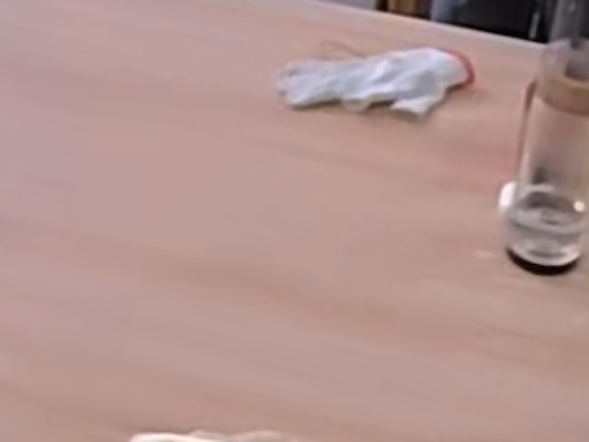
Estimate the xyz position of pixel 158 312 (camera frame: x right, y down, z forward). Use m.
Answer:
(-0.117, 0.078, 1.104)

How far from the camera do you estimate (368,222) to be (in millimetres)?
1180

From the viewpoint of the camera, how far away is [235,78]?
130.4cm

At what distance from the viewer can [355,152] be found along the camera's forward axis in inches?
48.45

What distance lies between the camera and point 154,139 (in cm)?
124.0

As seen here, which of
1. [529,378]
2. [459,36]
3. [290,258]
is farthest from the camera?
[459,36]

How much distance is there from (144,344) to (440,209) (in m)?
0.298

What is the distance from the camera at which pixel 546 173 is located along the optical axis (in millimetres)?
1070

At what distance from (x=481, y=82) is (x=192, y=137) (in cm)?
29.8

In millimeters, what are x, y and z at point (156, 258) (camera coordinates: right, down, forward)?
(-123, 34, 1153)

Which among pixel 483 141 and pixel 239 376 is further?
pixel 483 141

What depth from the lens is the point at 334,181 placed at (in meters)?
1.214

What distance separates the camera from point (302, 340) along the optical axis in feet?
3.604

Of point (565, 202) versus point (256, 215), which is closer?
point (565, 202)

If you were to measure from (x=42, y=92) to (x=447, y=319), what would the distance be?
1.450ft

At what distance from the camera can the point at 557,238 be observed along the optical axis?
1.078 meters

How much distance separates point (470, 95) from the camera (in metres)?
1.282

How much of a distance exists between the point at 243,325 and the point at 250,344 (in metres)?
0.020

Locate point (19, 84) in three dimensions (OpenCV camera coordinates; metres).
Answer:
(-0.257, -0.128, 1.216)

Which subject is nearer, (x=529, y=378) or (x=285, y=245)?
(x=529, y=378)

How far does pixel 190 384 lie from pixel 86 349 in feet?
0.294

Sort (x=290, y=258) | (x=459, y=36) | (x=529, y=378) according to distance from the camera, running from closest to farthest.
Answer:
1. (x=529, y=378)
2. (x=290, y=258)
3. (x=459, y=36)

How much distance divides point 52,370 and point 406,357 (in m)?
0.292
